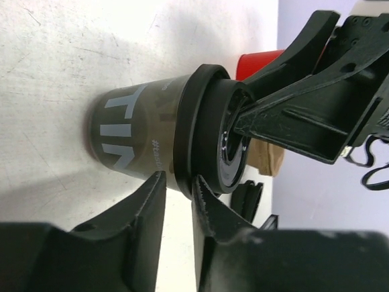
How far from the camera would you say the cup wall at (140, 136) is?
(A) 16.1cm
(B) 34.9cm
A
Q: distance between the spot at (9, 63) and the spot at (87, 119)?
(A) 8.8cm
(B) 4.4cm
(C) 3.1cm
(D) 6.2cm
D
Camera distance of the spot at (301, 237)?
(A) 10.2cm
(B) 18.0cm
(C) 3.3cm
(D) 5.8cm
C
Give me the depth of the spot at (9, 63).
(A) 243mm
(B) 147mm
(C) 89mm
B
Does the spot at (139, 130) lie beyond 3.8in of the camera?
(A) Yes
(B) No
A
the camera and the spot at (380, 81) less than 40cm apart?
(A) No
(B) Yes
B
